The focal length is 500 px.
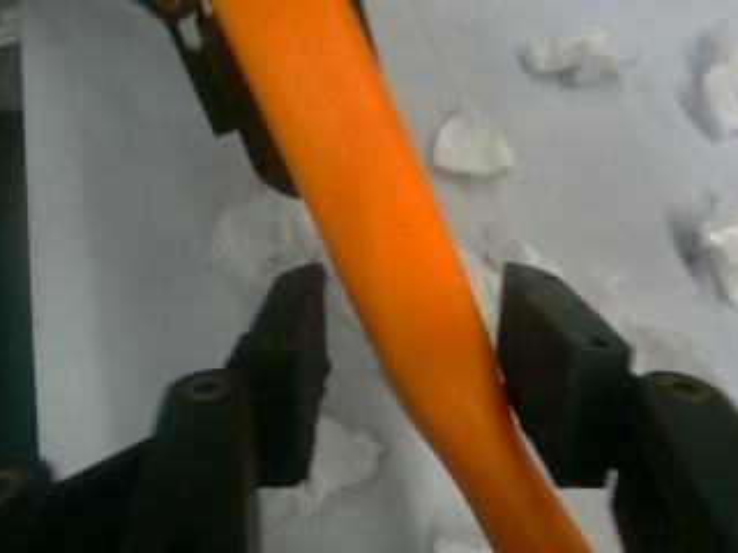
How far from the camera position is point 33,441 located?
19.5 centimetres

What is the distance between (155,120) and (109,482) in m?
0.213

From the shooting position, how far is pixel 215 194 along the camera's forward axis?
8.71 inches

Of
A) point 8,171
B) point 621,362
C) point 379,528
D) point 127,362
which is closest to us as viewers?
point 621,362

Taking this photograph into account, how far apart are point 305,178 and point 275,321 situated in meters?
0.024

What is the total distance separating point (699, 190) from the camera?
212 millimetres

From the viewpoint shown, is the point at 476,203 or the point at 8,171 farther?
the point at 8,171

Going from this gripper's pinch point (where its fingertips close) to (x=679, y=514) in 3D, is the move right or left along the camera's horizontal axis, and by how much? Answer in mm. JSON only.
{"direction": "right", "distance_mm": 25}

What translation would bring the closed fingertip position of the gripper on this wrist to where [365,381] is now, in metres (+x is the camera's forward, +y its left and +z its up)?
(0.079, 0.010, -0.034)

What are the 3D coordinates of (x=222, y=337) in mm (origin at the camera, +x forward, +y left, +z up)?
(200, 58, -24)

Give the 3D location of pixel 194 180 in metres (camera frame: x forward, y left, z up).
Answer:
(0.224, 0.078, 0.043)

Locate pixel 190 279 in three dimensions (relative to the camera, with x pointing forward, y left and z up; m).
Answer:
(0.209, 0.074, -0.001)

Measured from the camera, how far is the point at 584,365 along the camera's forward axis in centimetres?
7.0

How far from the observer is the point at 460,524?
0.573 feet

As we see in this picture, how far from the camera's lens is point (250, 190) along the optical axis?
221mm

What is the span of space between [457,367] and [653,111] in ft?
0.661

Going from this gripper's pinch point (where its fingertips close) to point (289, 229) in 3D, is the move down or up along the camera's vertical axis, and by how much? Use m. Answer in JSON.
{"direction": "up", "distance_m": 0.026}

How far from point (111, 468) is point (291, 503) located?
0.429 feet

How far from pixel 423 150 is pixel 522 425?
0.161m

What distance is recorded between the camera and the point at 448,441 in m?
0.088

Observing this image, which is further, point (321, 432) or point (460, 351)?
point (321, 432)

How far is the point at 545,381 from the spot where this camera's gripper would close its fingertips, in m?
0.040

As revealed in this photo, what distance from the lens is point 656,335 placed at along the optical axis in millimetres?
188

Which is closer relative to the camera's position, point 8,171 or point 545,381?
point 545,381

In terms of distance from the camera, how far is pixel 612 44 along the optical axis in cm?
23.9

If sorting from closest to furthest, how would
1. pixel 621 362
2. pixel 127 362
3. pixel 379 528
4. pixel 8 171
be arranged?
pixel 621 362
pixel 379 528
pixel 127 362
pixel 8 171

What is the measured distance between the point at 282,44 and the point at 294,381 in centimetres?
5.2
